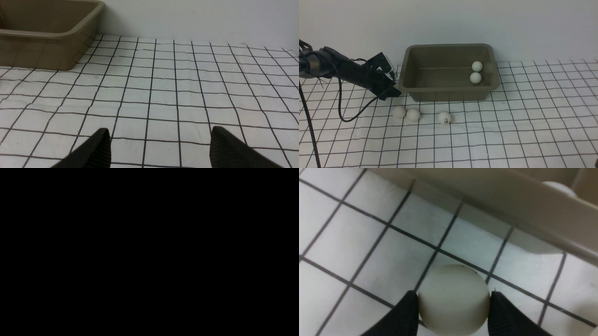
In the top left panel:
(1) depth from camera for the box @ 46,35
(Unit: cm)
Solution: It's 35.8 cm away.
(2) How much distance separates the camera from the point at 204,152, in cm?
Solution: The camera is 28.2 cm from the point at 204,152.
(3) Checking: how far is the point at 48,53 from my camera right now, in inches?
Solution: 15.7 in.
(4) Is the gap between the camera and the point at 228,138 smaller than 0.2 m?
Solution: Yes
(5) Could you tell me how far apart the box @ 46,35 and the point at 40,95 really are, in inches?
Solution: ~4.1 in
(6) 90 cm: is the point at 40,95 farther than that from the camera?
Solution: No
